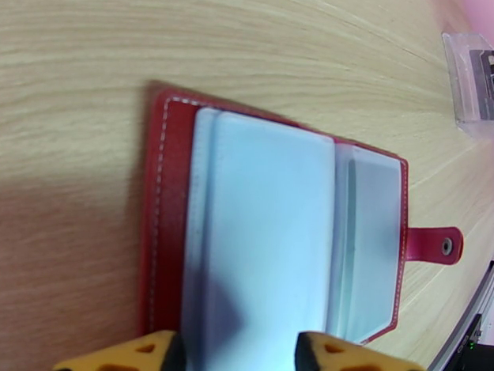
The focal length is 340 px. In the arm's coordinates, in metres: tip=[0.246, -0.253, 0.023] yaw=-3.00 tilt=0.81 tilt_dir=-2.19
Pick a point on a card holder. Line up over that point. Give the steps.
Card holder: pixel (262, 236)
Going straight down, the gripper lands at: (225, 336)
Gap right in the image: about 0.013 m
Gap up in the image: about 0.033 m
Image right, in the arm's axes = (cos(yaw), sin(yaw)) = (cos(-3.00), sin(-3.00)) = (-0.990, -0.141)
Image up, in the arm's axes = (-sin(yaw), cos(yaw)) = (0.141, -0.990)
Move = gap right * image right + gap up * image up = 0.013 * (-0.990, -0.141) + 0.033 * (0.141, -0.990) = (-0.008, -0.035) m
Goal = tip + move = (0.246, -0.253) + (-0.008, -0.035) = (0.238, -0.288) m
Length of the move = sqrt((-0.008)^2 + (-0.035)^2) = 0.036 m
Lined up already (within 0.02 m)? 0.036 >= 0.02, so no
